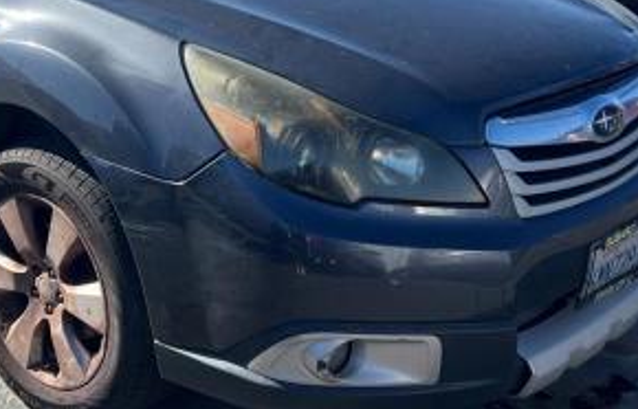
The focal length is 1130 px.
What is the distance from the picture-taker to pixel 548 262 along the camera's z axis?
270 centimetres

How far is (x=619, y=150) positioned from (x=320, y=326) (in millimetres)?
962

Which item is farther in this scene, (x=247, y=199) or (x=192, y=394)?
(x=192, y=394)

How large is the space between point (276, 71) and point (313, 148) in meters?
0.21

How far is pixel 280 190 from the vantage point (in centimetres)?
250

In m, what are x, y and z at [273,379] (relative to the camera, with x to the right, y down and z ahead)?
(-0.11, 0.40, 2.61)

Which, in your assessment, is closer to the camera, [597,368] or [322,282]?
[322,282]

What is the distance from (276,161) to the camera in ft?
8.25

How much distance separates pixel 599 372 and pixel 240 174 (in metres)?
1.57

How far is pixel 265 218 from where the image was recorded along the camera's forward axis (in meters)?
2.48

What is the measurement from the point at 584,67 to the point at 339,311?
959 millimetres

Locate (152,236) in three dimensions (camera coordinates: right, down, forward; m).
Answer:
(-0.39, 0.07, 2.61)

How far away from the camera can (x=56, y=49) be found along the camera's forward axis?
2797mm

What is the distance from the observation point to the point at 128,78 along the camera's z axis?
267 centimetres

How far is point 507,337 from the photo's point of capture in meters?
2.63

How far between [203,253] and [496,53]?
2.94 ft

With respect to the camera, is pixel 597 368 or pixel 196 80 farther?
pixel 597 368

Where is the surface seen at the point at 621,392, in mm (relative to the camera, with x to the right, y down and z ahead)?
(873, 544, 3479)

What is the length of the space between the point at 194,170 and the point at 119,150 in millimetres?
221

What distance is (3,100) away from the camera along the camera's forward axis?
2883mm

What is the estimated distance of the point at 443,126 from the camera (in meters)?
2.57
